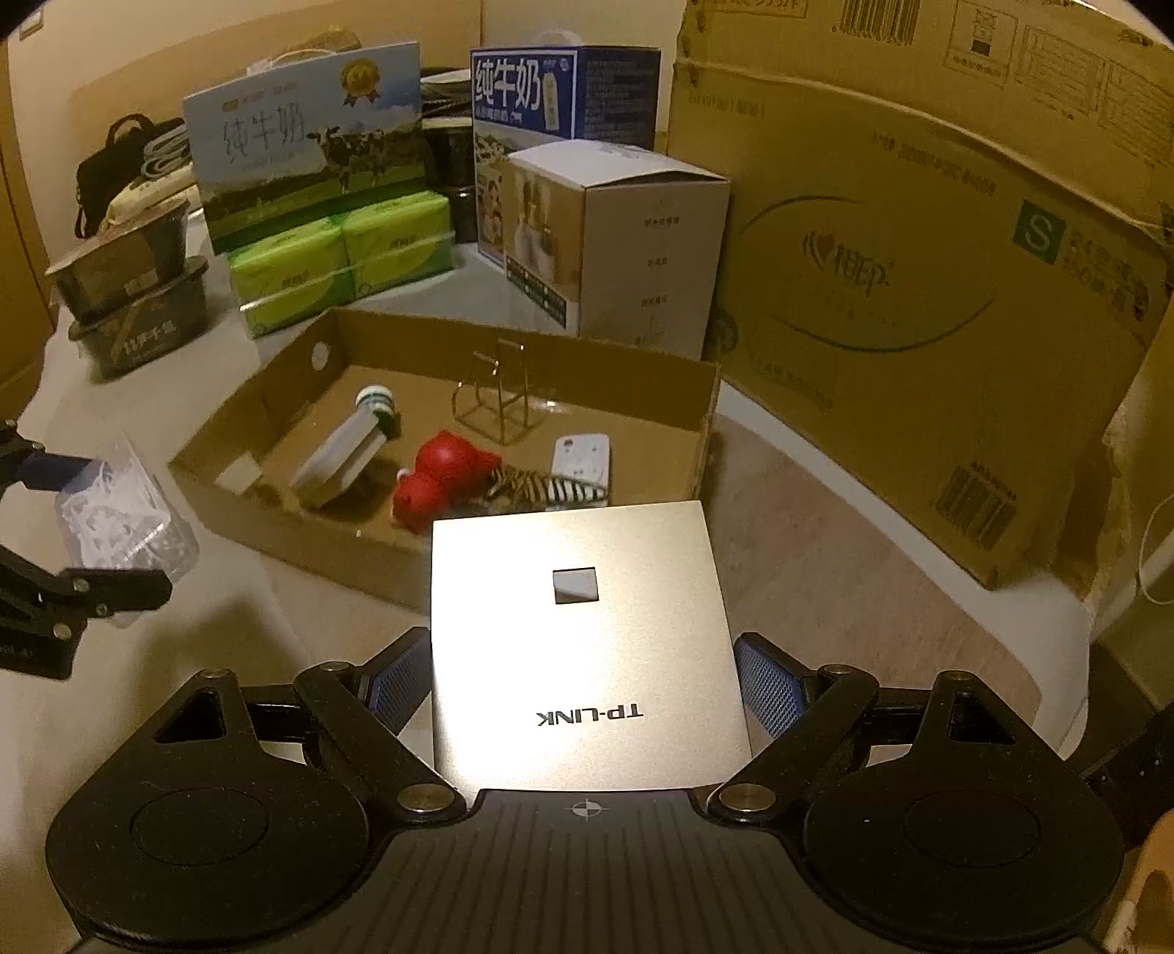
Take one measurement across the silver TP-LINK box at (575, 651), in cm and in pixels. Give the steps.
True size: about 7.3 cm
Edge pixels: (433, 661), (732, 642)
Apparent size = sqrt((732 - 433)^2 + (661 - 642)^2) = 300 px
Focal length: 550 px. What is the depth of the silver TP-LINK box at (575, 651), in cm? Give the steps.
Distance = focal length * true size / apparent size = 550 * 7.3 / 300 = 13.4 cm
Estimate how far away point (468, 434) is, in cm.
40.1
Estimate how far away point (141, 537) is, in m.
0.16
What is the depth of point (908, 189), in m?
0.24
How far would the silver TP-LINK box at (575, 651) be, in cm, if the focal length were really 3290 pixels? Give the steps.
Distance = focal length * true size / apparent size = 3290 * 7.3 / 300 = 80.1 cm
